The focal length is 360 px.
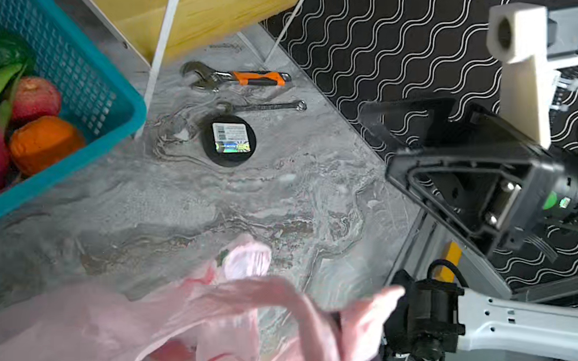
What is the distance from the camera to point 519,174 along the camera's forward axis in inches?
7.18

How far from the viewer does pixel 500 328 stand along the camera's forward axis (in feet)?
1.457

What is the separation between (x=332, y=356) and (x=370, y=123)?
21.8 cm

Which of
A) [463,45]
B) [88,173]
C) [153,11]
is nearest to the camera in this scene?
[153,11]

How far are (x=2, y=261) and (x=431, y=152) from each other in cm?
45.3

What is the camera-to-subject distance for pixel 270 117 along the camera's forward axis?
667 mm

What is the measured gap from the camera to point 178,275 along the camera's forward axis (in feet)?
1.659

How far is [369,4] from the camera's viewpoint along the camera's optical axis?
626mm

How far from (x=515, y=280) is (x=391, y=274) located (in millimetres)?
342

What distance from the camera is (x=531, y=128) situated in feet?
0.689

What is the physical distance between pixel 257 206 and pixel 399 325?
268 millimetres

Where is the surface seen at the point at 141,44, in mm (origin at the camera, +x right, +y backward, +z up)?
(-159, -414, 143)

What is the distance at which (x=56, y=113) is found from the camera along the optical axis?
0.486 m

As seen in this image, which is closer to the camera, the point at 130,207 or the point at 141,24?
the point at 141,24

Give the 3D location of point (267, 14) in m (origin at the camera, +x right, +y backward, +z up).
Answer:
(-0.030, -0.531, 0.236)

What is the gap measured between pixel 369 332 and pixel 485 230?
0.148 metres

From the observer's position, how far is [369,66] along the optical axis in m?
0.701

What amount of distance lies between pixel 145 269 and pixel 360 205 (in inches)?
14.39

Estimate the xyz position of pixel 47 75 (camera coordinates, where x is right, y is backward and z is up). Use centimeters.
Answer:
(-30.0, -49.9, 12.9)

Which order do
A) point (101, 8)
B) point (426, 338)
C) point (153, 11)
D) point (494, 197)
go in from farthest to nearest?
point (426, 338)
point (153, 11)
point (101, 8)
point (494, 197)

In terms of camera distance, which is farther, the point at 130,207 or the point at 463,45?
the point at 463,45

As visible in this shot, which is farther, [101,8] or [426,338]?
[426,338]

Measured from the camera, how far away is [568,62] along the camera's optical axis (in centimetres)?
18.9
